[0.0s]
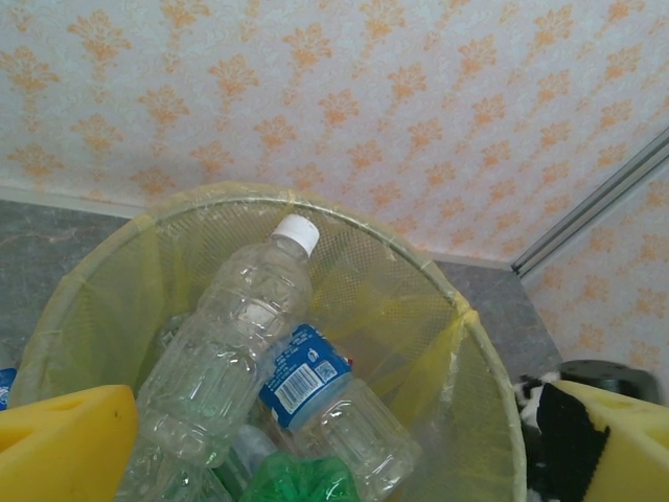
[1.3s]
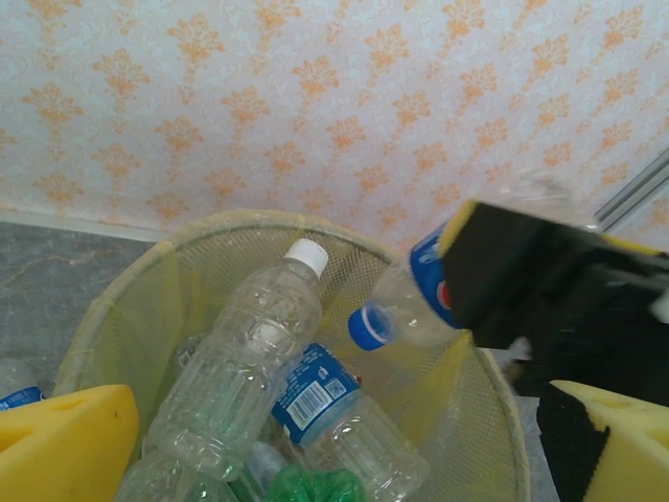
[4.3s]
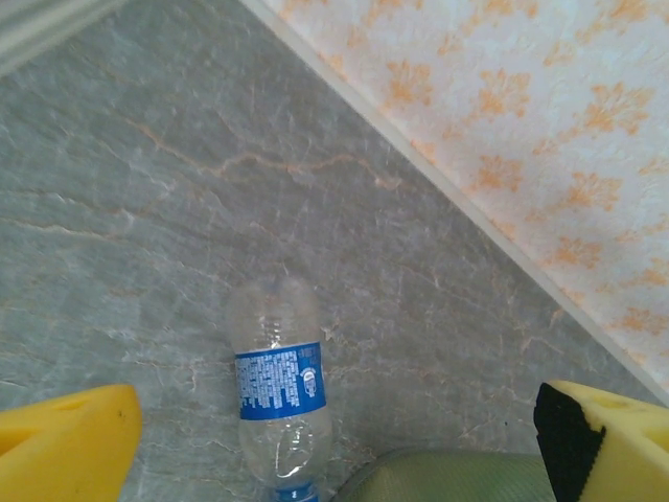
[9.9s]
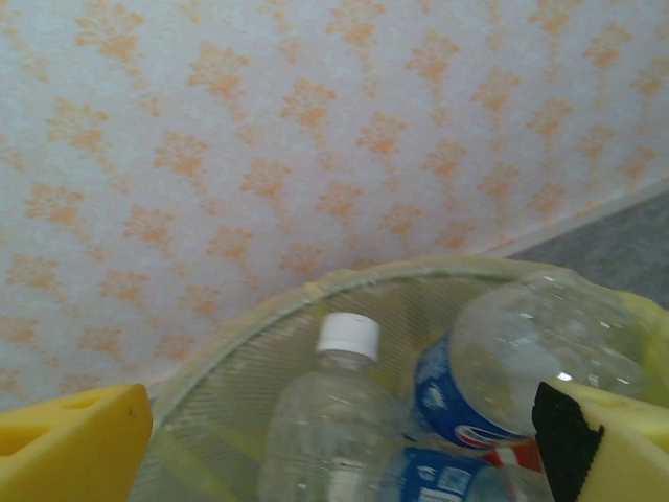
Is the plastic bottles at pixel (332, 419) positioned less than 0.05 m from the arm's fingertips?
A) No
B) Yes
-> A
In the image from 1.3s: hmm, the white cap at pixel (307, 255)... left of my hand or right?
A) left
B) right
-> A
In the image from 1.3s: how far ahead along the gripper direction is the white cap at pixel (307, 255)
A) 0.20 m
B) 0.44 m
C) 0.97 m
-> A
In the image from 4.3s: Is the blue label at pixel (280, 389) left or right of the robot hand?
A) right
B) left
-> B
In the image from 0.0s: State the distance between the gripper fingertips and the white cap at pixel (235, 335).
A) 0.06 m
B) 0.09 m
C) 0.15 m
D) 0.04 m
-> C
